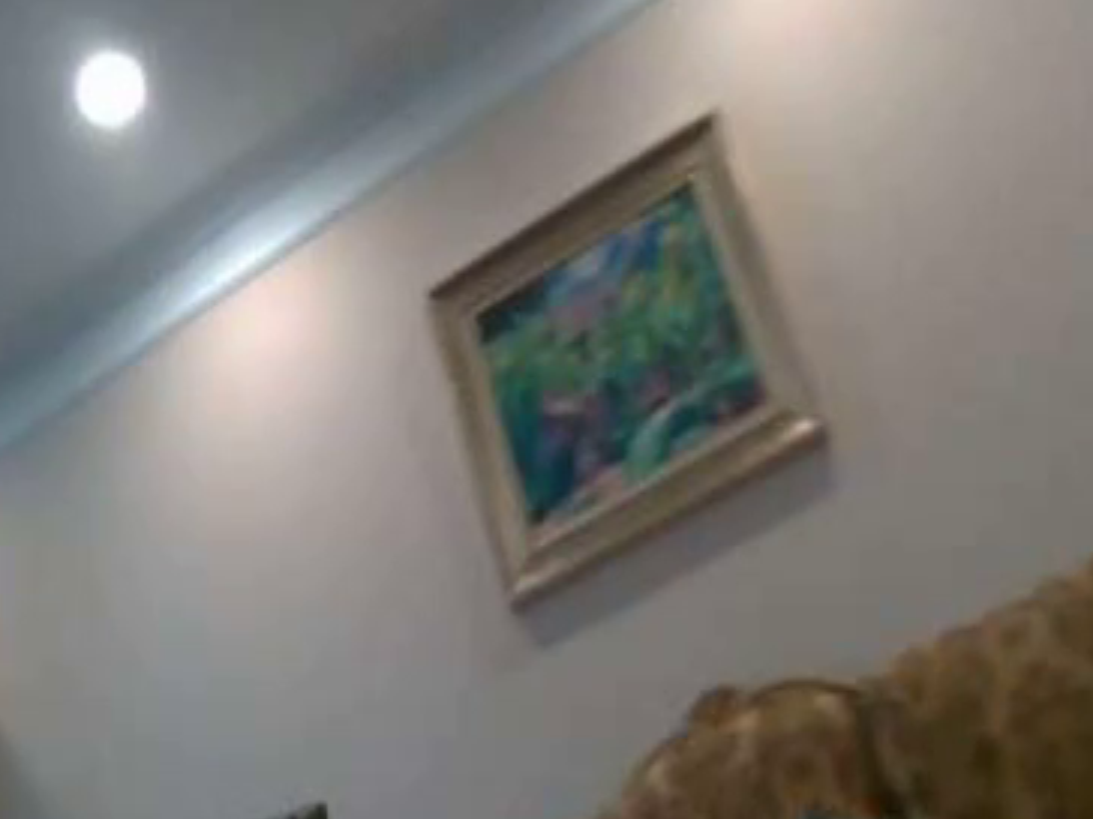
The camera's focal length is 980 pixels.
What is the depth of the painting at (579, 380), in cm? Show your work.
Real span ≈ 76.8 cm
Edges: (467, 444), (768, 276)
Apparent span = √((768 − 467)² + (444 − 276)²) = 345 px
Distance from the camera = focal length × real span ÷ apparent span = 980 × 76.8 ÷ 345 = 218.2 cm
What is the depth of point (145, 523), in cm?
267.6
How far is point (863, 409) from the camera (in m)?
2.156
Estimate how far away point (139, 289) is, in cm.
272.7
